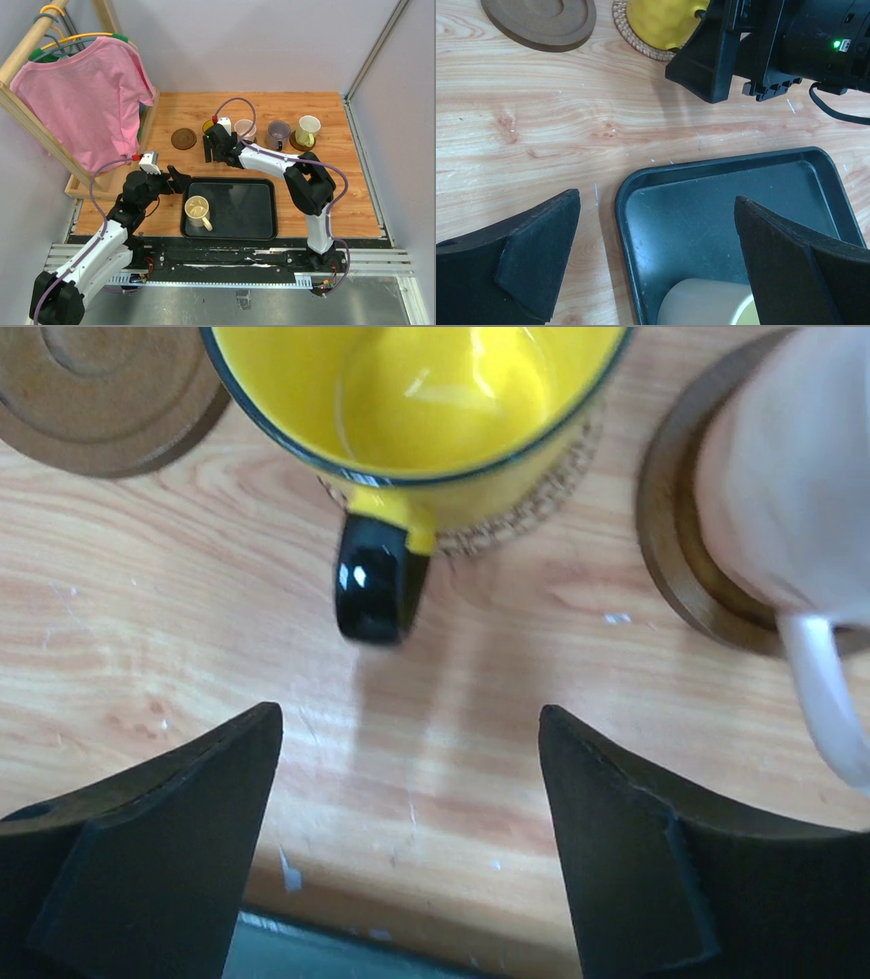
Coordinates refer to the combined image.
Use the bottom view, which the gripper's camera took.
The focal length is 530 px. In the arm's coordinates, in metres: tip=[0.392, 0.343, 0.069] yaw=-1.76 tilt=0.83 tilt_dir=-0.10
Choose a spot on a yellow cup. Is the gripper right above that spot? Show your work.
Yellow cup: pixel (423, 396)
Where the gripper would land: (424, 696)
Error right in the image ≈ 0.000 m
Error up in the image ≈ 0.106 m
Image right, in the arm's axes = (cos(yaw), sin(yaw)) = (cos(-1.76), sin(-1.76)) = (-0.188, -0.982)
Image up, in the arm's axes = (-sin(yaw), cos(yaw)) = (0.982, -0.188)
Move = error right · image right + error up · image up = 0.000 · (-0.188, -0.982) + 0.106 · (0.982, -0.188) = (0.104, -0.020) m
New position = tip + move = (0.392, 0.343) + (0.104, -0.020) = (0.496, 0.323) m
Length of the move = √(0.104² + (-0.020)²) = 0.106 m
Lined up (within 0.02 m)? 0.106 ≥ 0.02, so no
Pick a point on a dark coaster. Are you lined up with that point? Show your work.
Dark coaster: pixel (673, 531)
Where the gripper would land: (424, 696)
Error right in the image ≈ 0.084 m
Error up in the image ≈ 0.059 m
Image right, in the arm's axes = (cos(yaw), sin(yaw)) = (cos(-1.76), sin(-1.76)) = (-0.188, -0.982)
Image up, in the arm's axes = (-sin(yaw), cos(yaw)) = (0.982, -0.188)
Move = error right · image right + error up · image up = 0.084 · (-0.188, -0.982) + 0.059 · (0.982, -0.188) = (0.042, -0.094) m
New position = tip + move = (0.392, 0.343) + (0.042, -0.094) = (0.434, 0.249) m
Length of the move = √(0.042² + (-0.094)²) = 0.103 m
Lined up (within 0.02 m)? 0.103 ≥ 0.02, so no
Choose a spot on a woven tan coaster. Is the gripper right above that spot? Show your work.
Woven tan coaster: pixel (550, 510)
Where the gripper would land: (424, 696)
Error right in the image ≈ 0.045 m
Error up in the image ≈ 0.067 m
Image right, in the arm's axes = (cos(yaw), sin(yaw)) = (cos(-1.76), sin(-1.76)) = (-0.188, -0.982)
Image up, in the arm's axes = (-sin(yaw), cos(yaw)) = (0.982, -0.188)
Move = error right · image right + error up · image up = 0.045 · (-0.188, -0.982) + 0.067 · (0.982, -0.188) = (0.057, -0.057) m
New position = tip + move = (0.392, 0.343) + (0.057, -0.057) = (0.449, 0.286) m
Length of the move = √(0.057² + (-0.057)²) = 0.081 m
Lined up (within 0.02 m)? 0.081 ≥ 0.02, so no
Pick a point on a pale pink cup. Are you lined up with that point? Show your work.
Pale pink cup: pixel (795, 462)
Where the gripper would land: (424, 696)
Error right in the image ≈ 0.087 m
Error up in the image ≈ 0.061 m
Image right, in the arm's axes = (cos(yaw), sin(yaw)) = (cos(-1.76), sin(-1.76)) = (-0.188, -0.982)
Image up, in the arm's axes = (-sin(yaw), cos(yaw)) = (0.982, -0.188)
Move = error right · image right + error up · image up = 0.087 · (-0.188, -0.982) + 0.061 · (0.982, -0.188) = (0.044, -0.097) m
New position = tip + move = (0.392, 0.343) + (0.044, -0.097) = (0.436, 0.246) m
Length of the move = √(0.044² + (-0.097)²) = 0.107 m
Lined up (within 0.02 m)? 0.107 ≥ 0.02, so no
